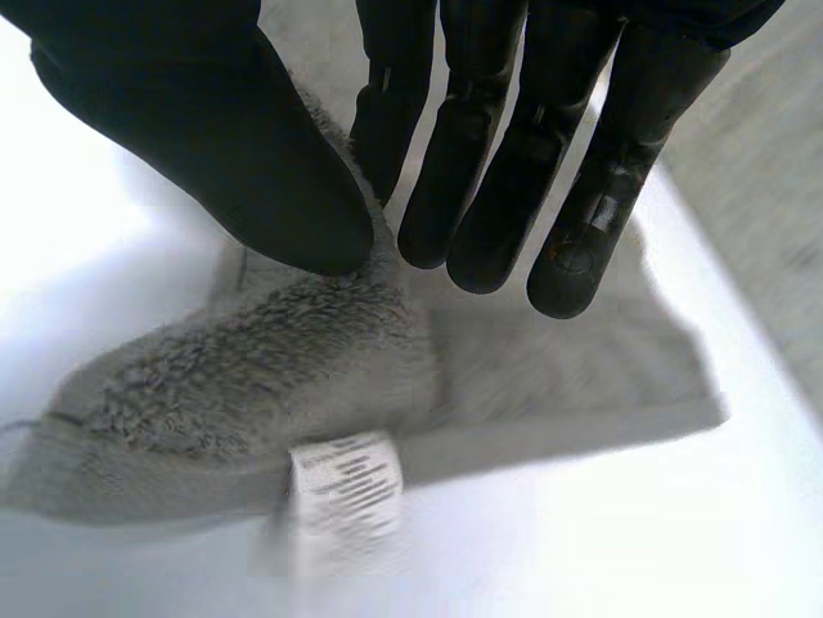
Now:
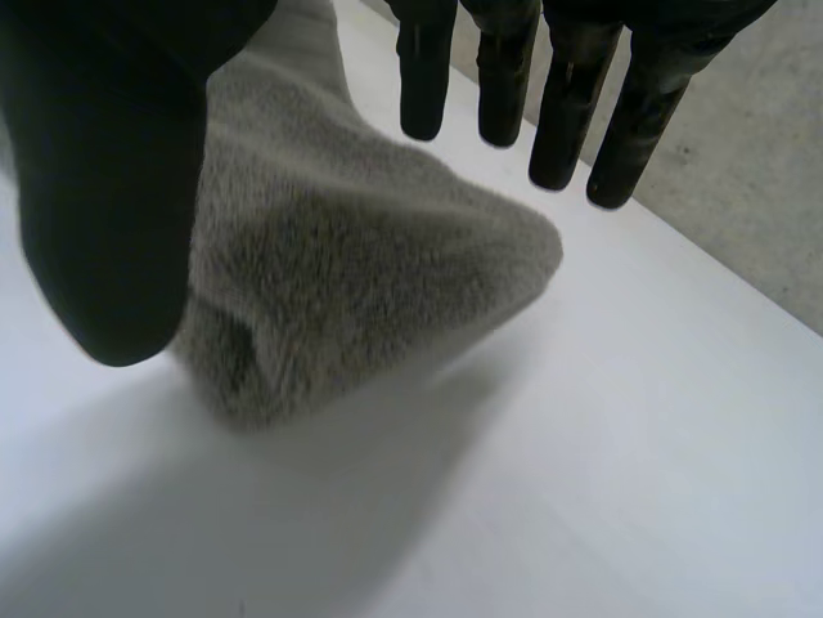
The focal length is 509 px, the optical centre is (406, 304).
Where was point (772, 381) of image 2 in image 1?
[786, 538]
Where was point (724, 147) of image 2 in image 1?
out of view
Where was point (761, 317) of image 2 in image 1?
[811, 465]
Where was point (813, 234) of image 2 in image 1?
out of view
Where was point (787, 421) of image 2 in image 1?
[781, 587]
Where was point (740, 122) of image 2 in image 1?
out of view
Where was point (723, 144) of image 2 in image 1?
out of view
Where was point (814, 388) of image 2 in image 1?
out of view
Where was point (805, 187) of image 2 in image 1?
out of view
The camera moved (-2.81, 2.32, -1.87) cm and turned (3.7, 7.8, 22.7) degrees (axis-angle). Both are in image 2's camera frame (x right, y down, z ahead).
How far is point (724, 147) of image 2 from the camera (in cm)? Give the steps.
In image 1: out of view, so can't triangulate
Depth by eye ≈ 57.3 cm
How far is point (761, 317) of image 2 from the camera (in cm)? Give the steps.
In image 1: (811, 465)
Lens distortion: small
Corrected for the turn = (811, 465) rotated by (-3.7, -7.8, -22.7) degrees = (746, 340)
Shift in y = 340 - 317 = 23 px
Pixels from centre = 340 - 304 = 36 px
Depth = (focal length × move down - pixels from centre × move ahead) / shift = (509 × 2.32 - 36 × (-1.87)) / 23 = (1180.88 - (-67.32)) / 23 = 1248.2 / 23 = 54.3 cm
